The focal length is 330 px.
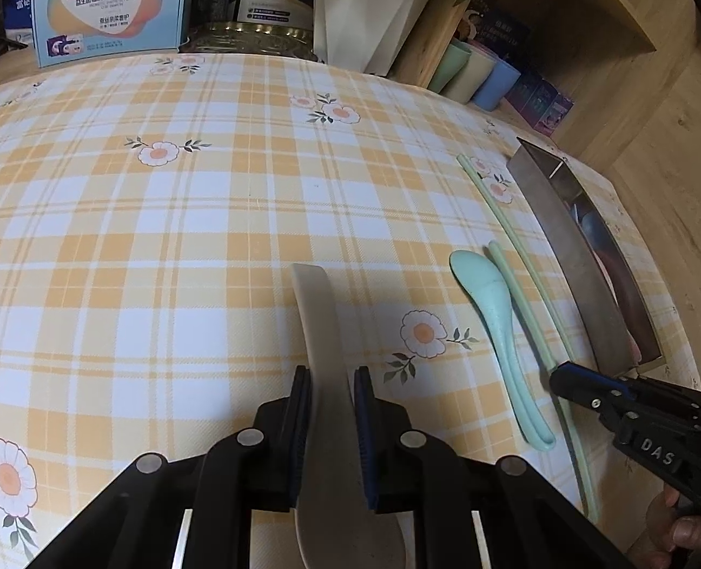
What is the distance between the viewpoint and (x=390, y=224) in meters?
0.226

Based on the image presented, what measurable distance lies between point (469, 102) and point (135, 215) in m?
0.582

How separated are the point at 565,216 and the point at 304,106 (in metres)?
0.270

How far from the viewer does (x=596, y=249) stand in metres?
0.308

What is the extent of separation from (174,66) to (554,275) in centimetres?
44.9

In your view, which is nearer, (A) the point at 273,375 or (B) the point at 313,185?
(A) the point at 273,375

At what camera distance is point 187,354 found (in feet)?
0.450

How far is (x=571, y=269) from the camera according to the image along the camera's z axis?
26.5 cm

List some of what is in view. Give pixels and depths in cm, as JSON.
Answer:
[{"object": "tabletop", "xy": [117, 233], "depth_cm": 15.5}, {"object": "beige spoon", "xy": [333, 449], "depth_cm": 10.5}]

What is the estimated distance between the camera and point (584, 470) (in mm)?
168

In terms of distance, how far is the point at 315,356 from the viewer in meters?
0.122

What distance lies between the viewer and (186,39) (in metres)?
0.363

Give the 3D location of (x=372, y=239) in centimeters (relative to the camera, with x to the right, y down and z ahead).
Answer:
(1.4, -2.9, 21.2)

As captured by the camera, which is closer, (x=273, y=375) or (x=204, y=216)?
(x=273, y=375)

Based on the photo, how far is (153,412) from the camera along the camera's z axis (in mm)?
118

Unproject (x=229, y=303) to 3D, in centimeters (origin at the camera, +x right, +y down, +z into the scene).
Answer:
(-6.0, 1.0, 15.8)

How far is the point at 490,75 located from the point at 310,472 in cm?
63.4

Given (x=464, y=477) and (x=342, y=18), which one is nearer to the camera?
(x=464, y=477)
